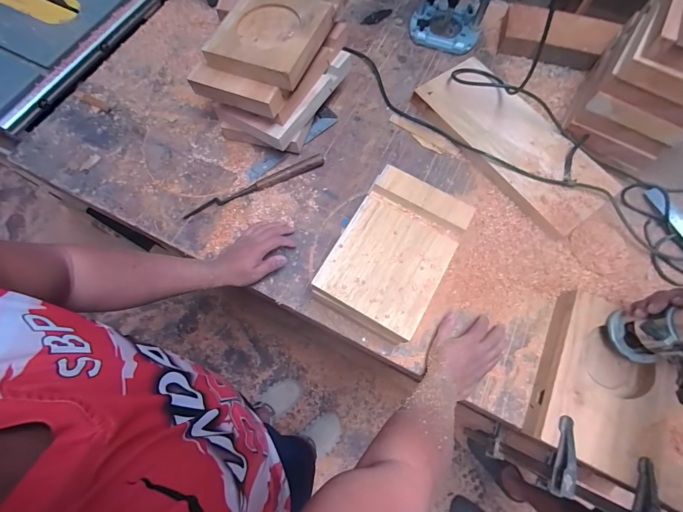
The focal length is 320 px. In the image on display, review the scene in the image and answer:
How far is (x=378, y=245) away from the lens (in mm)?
525

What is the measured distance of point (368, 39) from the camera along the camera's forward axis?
0.814m

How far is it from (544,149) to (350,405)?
1110 mm

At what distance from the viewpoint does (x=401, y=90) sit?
2.519 ft

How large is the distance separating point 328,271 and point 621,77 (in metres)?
0.602

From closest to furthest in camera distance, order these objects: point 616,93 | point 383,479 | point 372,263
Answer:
point 383,479
point 372,263
point 616,93

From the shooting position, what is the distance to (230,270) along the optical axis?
1.832ft

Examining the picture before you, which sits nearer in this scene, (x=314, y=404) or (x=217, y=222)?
(x=217, y=222)

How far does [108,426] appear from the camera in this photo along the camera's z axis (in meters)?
0.216

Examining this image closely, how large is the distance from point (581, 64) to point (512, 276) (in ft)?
1.897

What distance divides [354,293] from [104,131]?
65.6 centimetres

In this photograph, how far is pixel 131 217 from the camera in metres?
0.635

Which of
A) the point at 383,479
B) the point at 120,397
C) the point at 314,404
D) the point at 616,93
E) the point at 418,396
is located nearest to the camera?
the point at 120,397

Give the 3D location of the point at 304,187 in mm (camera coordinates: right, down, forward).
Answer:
(-77, -142, 675)

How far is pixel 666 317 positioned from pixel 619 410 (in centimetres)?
16.3

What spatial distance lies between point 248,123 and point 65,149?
0.400 metres

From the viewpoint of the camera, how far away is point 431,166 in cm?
69.8

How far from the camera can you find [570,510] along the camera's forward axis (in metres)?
0.925

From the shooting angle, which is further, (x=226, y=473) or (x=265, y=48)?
(x=265, y=48)

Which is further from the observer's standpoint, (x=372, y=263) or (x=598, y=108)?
(x=598, y=108)

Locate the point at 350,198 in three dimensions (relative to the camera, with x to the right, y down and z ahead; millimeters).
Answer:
(18, -118, 671)

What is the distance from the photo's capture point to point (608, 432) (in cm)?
49.0

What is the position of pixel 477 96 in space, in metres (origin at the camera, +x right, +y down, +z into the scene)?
(0.296, -0.346, 0.703)
